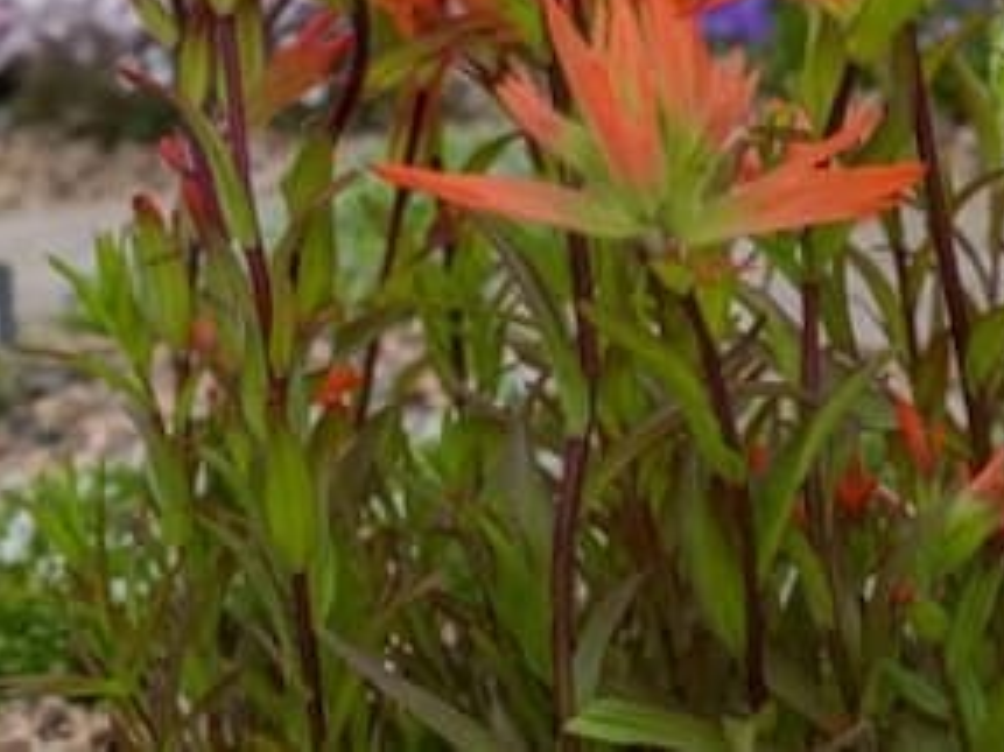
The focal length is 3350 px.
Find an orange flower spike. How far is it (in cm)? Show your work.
Location: (662, 138)
Edge pixels: (390, 166), (914, 180)
Size in the image = sqrt((914 - 390)**2 + (180 - 166)**2) = 524 px
Real size ~ 13.7 cm
Depth = focal length * real size / size in the image = 3350 * 13.7 / 524 = 87.6 cm
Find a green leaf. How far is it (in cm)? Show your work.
Location: (802, 459)
Edge pixels: (764, 561), (858, 369)
Size in the image = sqrt((858 - 764)**2 + (561 - 369)**2) = 214 px
Real size ~ 5.9 cm
Depth = focal length * real size / size in the image = 3350 * 5.9 / 214 = 92.4 cm
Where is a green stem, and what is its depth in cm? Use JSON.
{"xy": [592, 386], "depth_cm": 93.3}
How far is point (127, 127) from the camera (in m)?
3.132
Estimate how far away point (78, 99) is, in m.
3.199
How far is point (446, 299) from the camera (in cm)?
107.4
